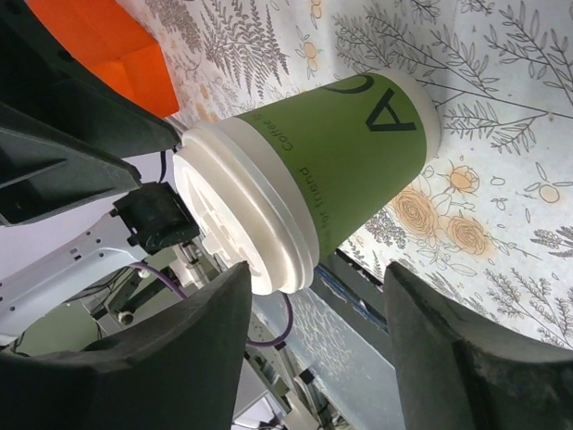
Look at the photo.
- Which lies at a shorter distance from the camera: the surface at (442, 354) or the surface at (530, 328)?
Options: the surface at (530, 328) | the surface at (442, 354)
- the surface at (442, 354)
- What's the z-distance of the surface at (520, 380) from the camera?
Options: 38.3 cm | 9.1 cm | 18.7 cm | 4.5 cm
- 4.5 cm
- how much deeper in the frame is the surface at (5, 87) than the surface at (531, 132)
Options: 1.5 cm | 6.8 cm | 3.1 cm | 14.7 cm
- 6.8 cm
